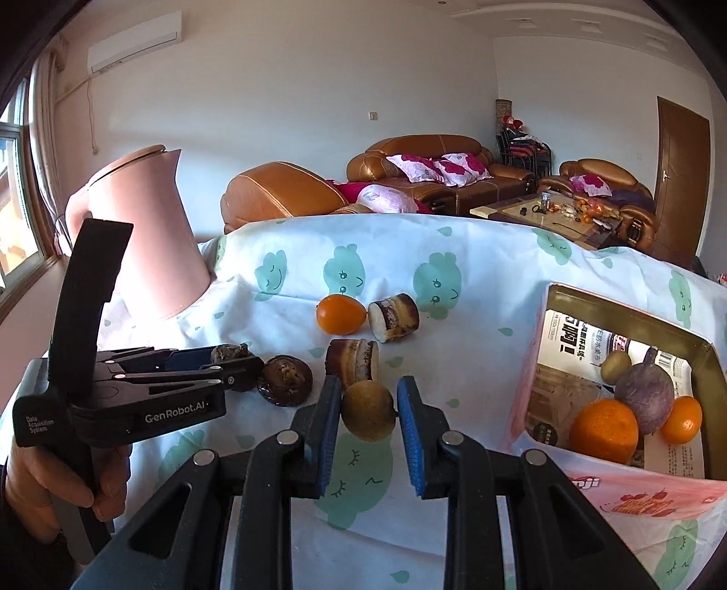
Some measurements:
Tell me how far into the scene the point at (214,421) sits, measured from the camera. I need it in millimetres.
Close to 167 mm.
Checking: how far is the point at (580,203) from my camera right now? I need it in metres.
The camera is 1.463 m from the point at (580,203).
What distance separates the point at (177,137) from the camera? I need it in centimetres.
It's roughly 140.2 cm from the lens.
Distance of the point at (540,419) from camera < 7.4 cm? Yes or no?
no
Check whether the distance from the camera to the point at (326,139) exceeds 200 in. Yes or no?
no
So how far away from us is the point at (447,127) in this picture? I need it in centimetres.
That's 281.4 cm.
